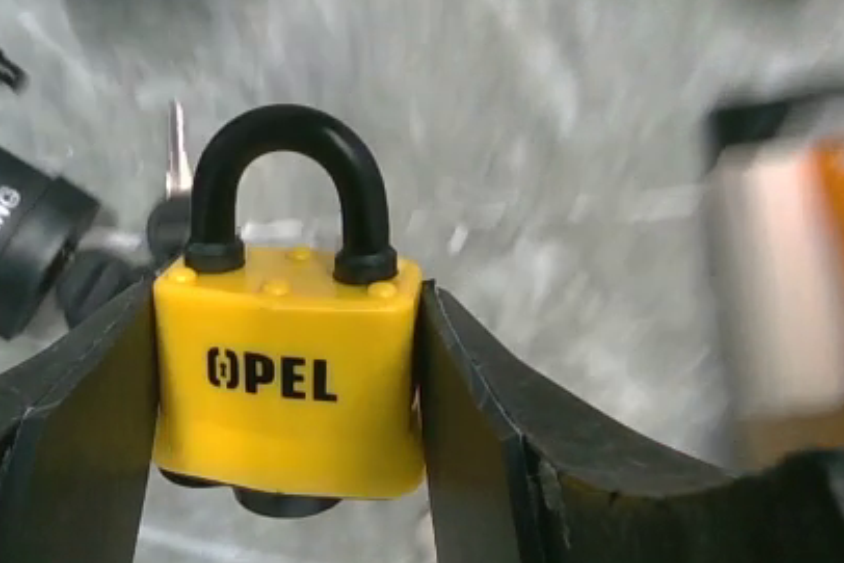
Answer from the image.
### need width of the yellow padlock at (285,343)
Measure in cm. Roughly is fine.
4 centimetres.

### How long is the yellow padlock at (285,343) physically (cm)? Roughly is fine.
6 centimetres.

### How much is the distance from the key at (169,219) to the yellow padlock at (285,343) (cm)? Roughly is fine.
18 centimetres.

